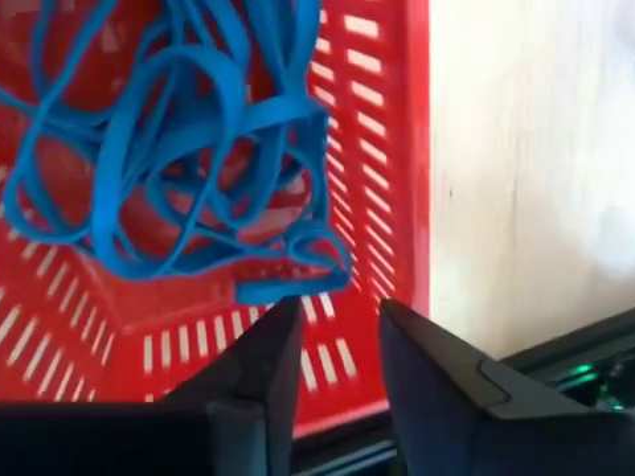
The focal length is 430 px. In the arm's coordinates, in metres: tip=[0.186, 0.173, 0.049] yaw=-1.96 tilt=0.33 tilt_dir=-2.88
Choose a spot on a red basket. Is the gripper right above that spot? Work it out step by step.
Red basket: at (27, 325)
Going straight down, the gripper lands at: (313, 233)
Error right in the image ≈ -0.088 m
Error up in the image ≈ -0.012 m
Image right, in the arm's axes = (cos(yaw), sin(yaw)) = (cos(-1.96), sin(-1.96)) = (-0.379, -0.925)
Image up, in the arm's axes = (-sin(yaw), cos(yaw)) = (0.925, -0.379)
Move = error right × image right + error up × image up = -0.088 × (-0.379, -0.925) + (-0.012) × (0.925, -0.379) = (0.022, 0.086) m
New position = tip + move = (0.186, 0.173) + (0.022, 0.086) = (0.208, 0.259) m
Length of the move = √(0.022² + 0.086²) = 0.089 m
Lined up (within 0.02 m)? 0.089 ≥ 0.02, so no
